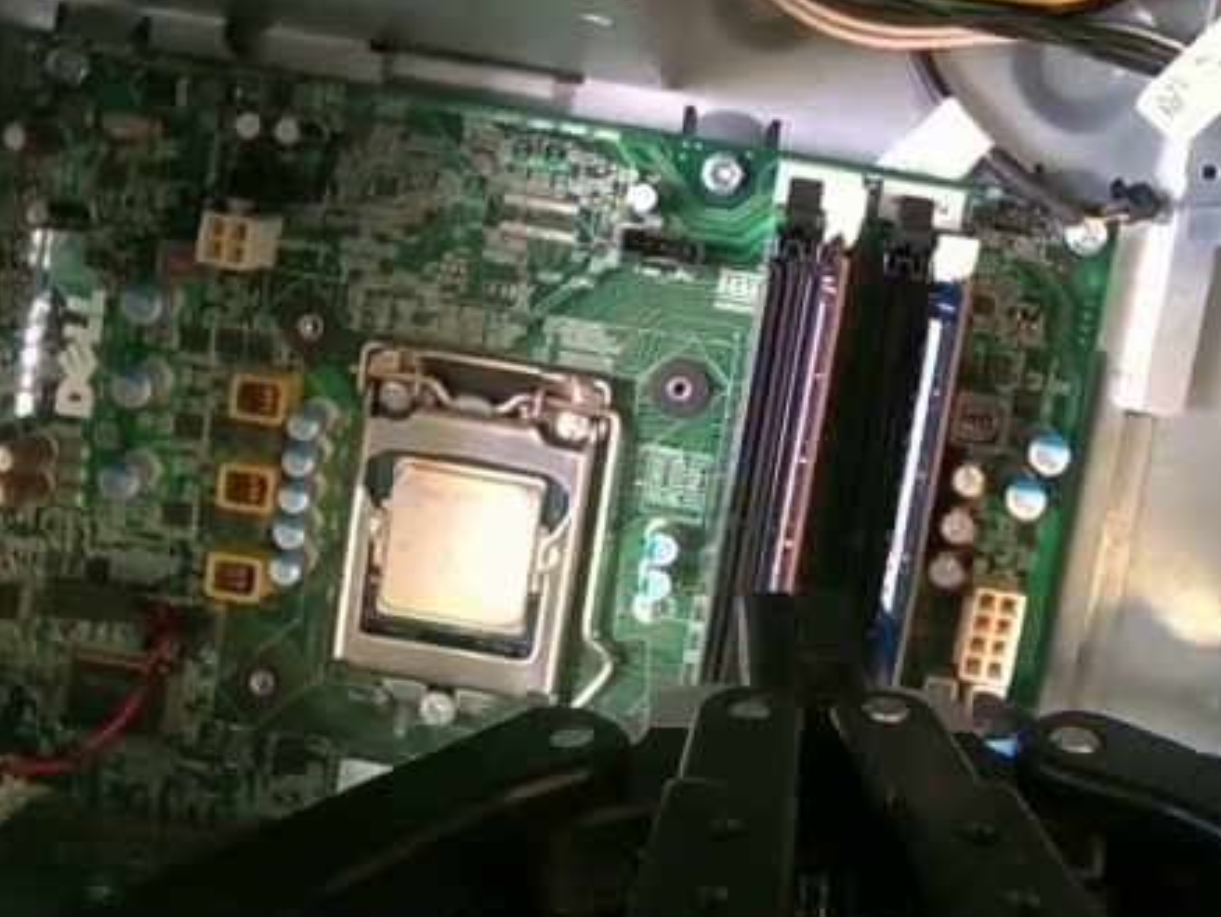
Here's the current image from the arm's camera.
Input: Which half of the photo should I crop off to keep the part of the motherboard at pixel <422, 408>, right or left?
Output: Right
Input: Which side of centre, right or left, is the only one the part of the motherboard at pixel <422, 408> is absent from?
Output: Right
